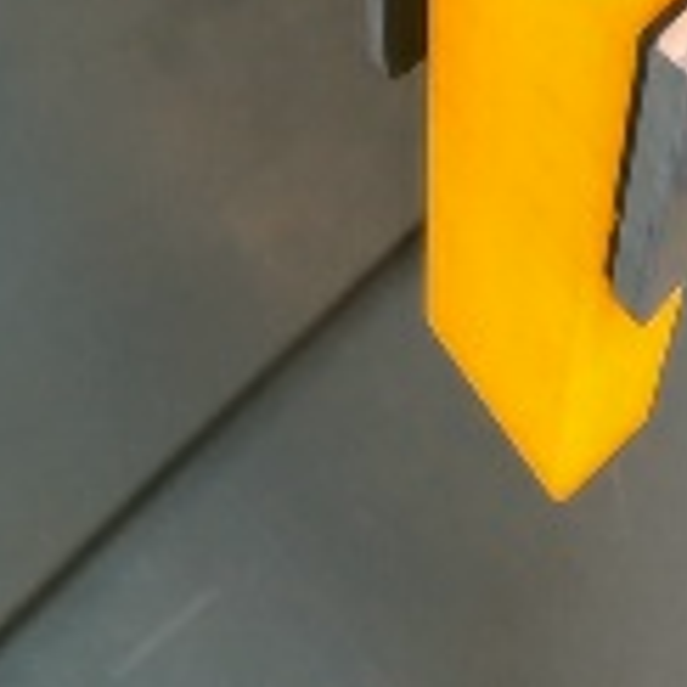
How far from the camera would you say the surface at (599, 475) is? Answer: 24.3 centimetres
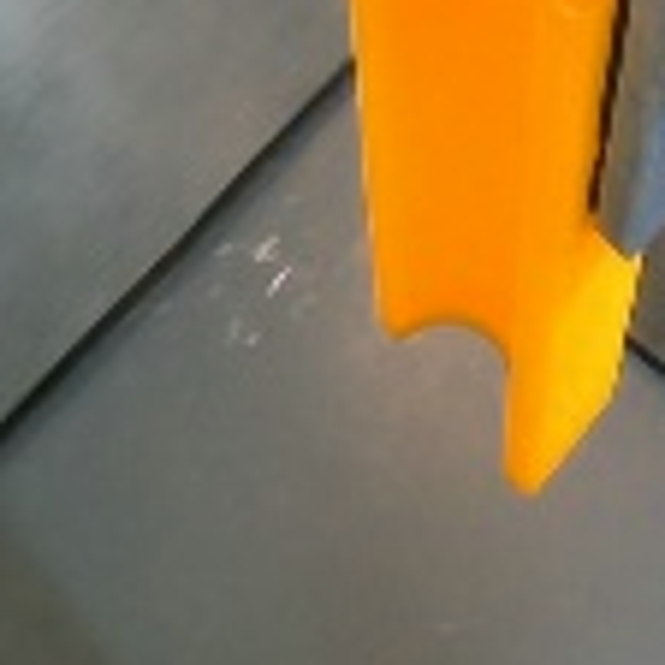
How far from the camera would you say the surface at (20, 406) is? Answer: 39.4 centimetres
